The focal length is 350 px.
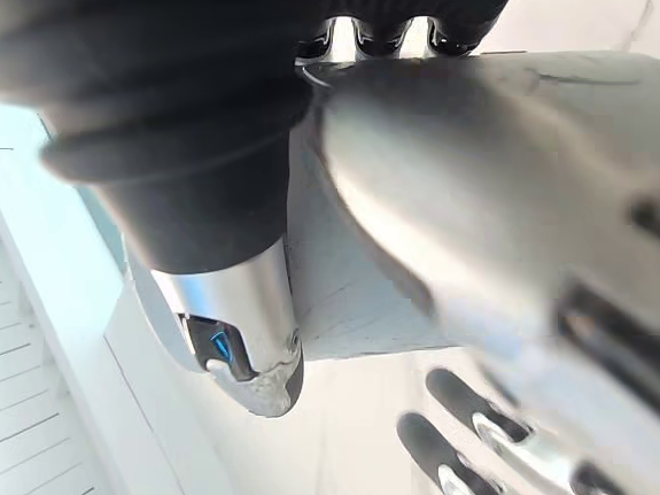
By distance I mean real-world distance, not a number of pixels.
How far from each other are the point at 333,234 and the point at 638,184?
0.07 m

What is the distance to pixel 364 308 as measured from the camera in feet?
0.33

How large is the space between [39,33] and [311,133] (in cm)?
5.3

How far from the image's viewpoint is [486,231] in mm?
83

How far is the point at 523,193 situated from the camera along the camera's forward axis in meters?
0.08

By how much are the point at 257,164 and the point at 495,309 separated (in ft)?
0.21

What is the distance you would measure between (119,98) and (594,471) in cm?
15.2

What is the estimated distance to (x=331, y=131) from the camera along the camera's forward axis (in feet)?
0.28

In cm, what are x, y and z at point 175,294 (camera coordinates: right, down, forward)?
(-3.3, 1.0, 7.4)

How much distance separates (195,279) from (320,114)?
49 mm

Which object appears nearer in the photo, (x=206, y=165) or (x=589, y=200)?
(x=206, y=165)

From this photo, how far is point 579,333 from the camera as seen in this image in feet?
0.26

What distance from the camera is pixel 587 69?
0.304 feet

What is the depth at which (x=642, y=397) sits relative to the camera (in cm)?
7.6

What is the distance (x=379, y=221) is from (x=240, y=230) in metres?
0.03

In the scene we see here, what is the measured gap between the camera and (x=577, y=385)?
8.0 cm

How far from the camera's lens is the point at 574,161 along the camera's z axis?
0.08m

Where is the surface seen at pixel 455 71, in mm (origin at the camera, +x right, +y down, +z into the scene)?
(32, -45, 90)

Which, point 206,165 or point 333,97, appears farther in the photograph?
point 333,97

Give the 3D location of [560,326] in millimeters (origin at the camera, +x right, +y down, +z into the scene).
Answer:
(52, 18, 79)

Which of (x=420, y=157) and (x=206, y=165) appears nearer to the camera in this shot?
(x=206, y=165)
